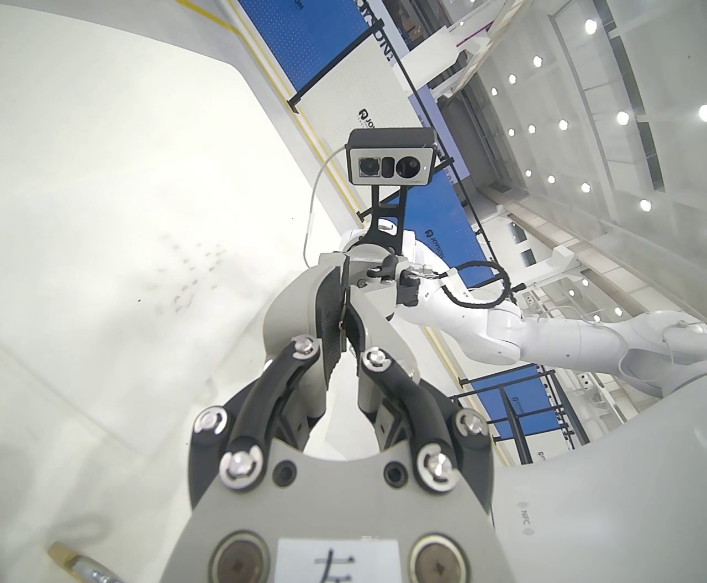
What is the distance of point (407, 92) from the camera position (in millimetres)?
2523

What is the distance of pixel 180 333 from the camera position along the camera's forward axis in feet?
0.809

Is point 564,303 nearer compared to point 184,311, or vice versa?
point 184,311

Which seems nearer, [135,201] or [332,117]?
[135,201]

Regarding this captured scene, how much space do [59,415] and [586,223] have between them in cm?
800.7

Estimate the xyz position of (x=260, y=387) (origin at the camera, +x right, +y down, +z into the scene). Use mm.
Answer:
(-24, 28, 77)

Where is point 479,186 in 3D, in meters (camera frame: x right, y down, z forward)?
(3.974, -3.095, 7.587)

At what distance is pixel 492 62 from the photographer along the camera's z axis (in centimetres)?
651.0

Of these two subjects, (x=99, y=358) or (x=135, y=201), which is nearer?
(x=99, y=358)

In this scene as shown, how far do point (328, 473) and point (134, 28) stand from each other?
217.0cm

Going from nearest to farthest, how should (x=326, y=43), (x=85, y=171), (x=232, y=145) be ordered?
(x=85, y=171), (x=232, y=145), (x=326, y=43)

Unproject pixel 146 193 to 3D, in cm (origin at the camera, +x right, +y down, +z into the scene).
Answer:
(-20.4, -10.3, 26.4)

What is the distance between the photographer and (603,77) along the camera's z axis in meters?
4.266

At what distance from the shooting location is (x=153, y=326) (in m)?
0.227

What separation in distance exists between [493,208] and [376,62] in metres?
5.813

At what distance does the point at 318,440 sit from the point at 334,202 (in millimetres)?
2813

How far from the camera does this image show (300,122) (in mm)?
2868

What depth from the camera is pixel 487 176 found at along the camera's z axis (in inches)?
291.51

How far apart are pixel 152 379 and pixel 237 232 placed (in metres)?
0.218

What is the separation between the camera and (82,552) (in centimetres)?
13.7

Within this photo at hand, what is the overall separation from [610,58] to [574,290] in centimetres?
452.6

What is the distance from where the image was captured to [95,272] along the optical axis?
20.1cm

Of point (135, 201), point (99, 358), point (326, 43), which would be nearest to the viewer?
point (99, 358)
